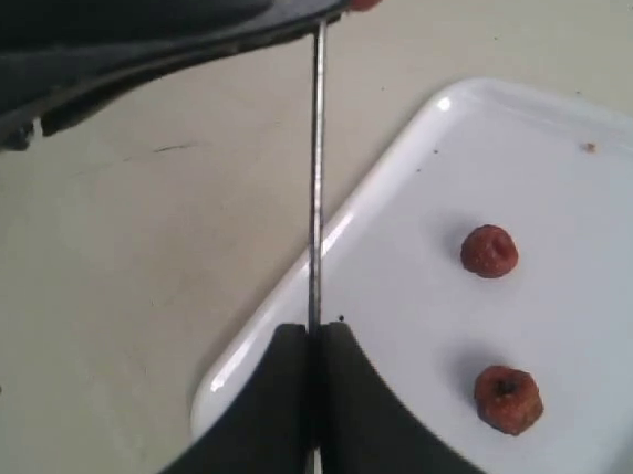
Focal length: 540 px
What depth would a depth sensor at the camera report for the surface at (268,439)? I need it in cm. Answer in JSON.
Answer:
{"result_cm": 7.5}
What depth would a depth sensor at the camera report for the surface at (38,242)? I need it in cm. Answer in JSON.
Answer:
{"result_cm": 48.0}
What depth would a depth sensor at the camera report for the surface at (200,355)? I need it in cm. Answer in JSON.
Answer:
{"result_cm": 32.9}
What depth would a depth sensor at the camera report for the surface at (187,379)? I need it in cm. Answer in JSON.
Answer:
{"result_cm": 32.6}
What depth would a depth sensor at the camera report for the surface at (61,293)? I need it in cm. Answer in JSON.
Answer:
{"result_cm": 43.0}
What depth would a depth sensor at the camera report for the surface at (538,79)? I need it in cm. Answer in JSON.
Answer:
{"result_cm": 29.3}
